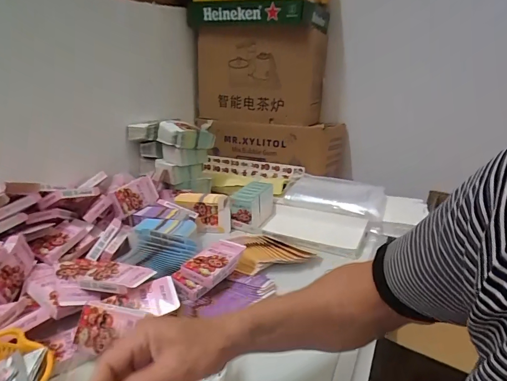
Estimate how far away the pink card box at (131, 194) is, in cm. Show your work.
Endpoints: (113, 206), (155, 186)
True span ≈ 11.4 cm
Span in pixels = √((155 - 113)² + (206 - 186)²) = 47 px
Focal length ≈ 330 px
Depth = focal length · true span / span in pixels = 330 · 11.4 / 47 = 80.0 cm
